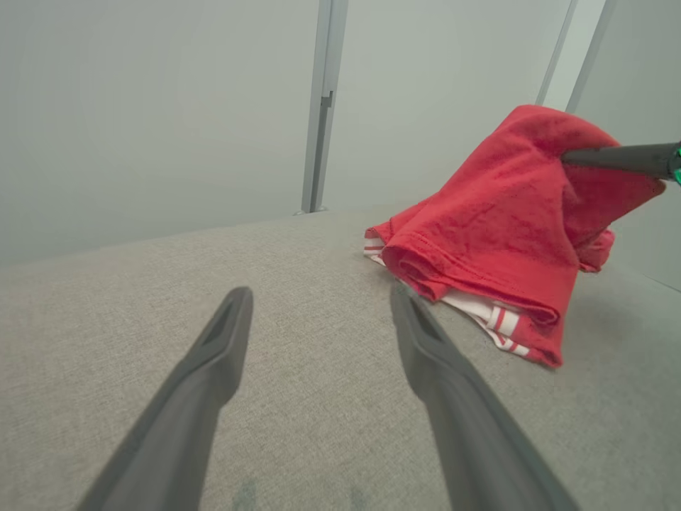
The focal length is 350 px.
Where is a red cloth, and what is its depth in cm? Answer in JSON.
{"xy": [495, 240], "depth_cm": 28.7}
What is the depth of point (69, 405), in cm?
17.0
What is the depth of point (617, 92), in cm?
103.1
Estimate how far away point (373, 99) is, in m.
0.824
